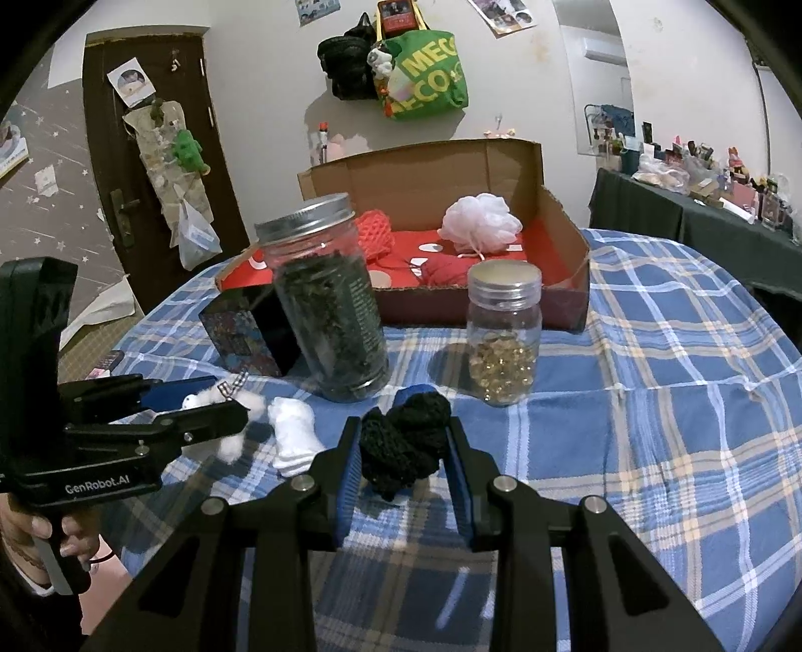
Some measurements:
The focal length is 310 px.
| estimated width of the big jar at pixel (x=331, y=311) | 5.3 centimeters |
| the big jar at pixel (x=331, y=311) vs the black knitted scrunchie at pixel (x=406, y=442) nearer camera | The black knitted scrunchie |
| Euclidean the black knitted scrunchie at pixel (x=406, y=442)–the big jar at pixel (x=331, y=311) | 8.7 centimeters |
